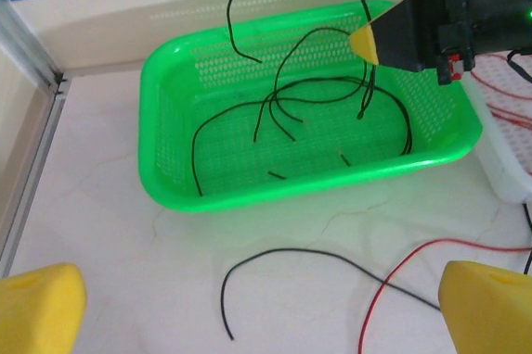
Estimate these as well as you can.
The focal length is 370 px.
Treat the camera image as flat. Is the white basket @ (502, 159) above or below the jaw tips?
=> above
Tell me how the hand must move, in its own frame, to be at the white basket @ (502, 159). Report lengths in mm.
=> right 232 mm, down 89 mm and forward 236 mm
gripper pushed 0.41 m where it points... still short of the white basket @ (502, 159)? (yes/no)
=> no
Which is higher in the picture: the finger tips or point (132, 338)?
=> the finger tips
